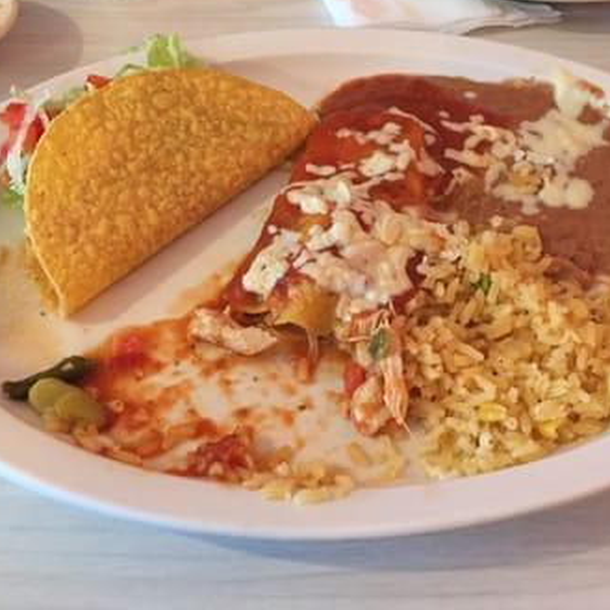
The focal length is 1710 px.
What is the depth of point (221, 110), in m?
0.711
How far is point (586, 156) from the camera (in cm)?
69.5
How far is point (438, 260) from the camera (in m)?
0.633
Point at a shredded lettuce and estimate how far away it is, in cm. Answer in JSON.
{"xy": [56, 104], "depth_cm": 71.3}
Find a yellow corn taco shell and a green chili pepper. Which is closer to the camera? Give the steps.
Yellow corn taco shell: at (147, 169), depth ≈ 68.5 cm
Green chili pepper: at (54, 371), depth ≈ 61.2 cm
Depths: 61.2 < 68.5
Closer to the camera: green chili pepper
